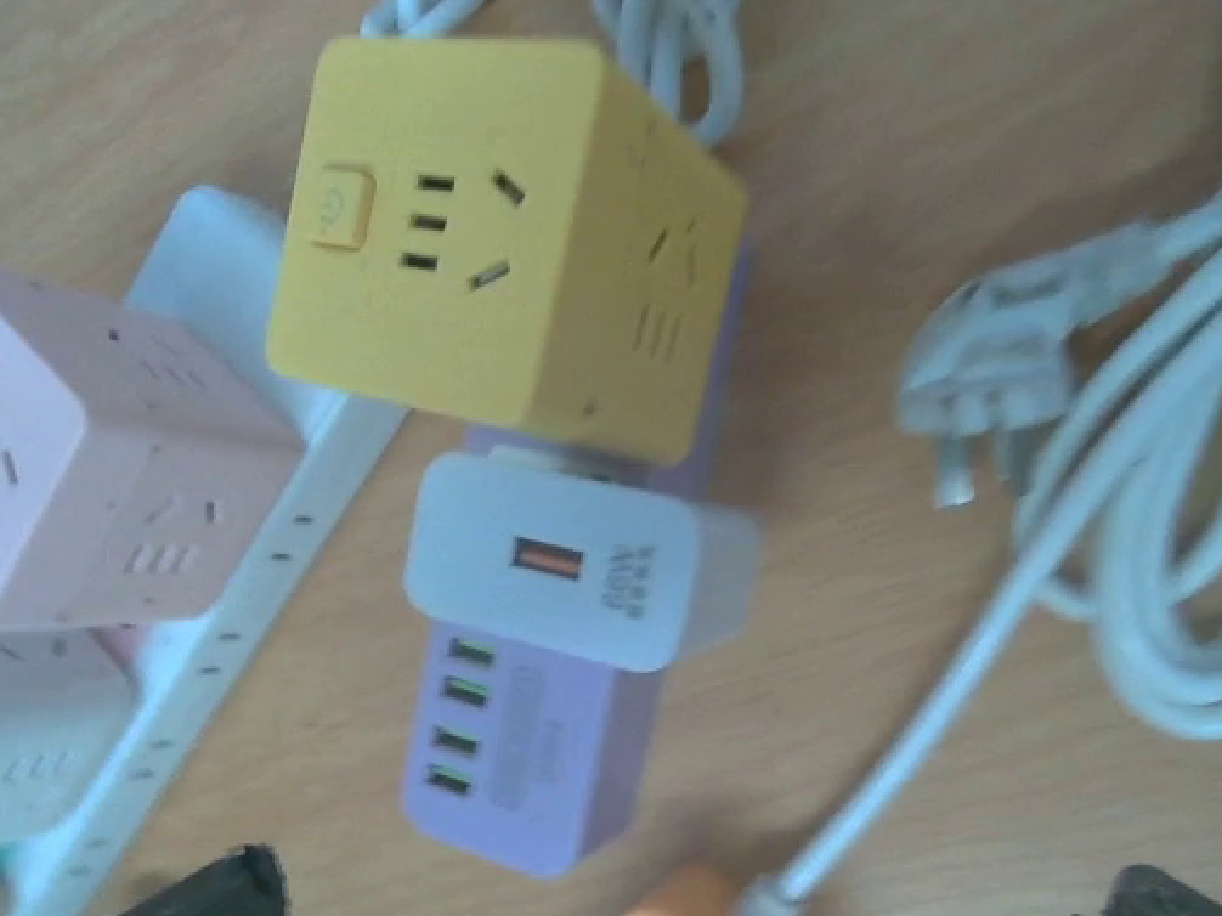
Which direction, left or right as seen by the camera, moves the white power strip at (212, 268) horizontally farther from the white plug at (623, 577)?
A) left
B) right
A
If someone blew on the white power strip from the side facing away from the middle of the photo, which way would it drift in the image, left or right?
A) right
B) left
A
If the two were slid sideways, each keeping its distance from the camera, until they overlapped in the picture, which of the white power strip or the white plug would be partly hidden?
A) the white plug
B) the white power strip
B
